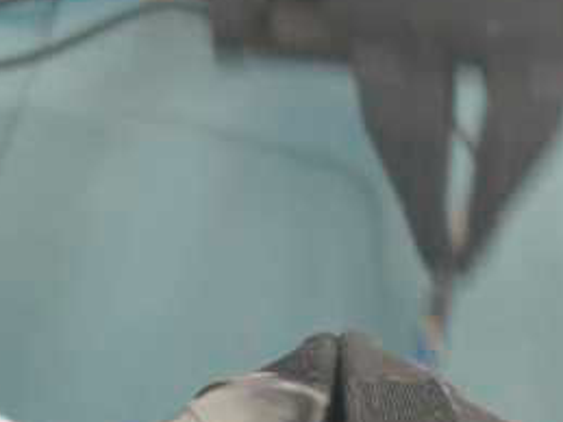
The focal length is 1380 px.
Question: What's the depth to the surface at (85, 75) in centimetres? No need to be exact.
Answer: 70

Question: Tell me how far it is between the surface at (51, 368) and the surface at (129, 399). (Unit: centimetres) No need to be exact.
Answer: 4

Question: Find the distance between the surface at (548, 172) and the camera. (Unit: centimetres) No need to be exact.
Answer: 65

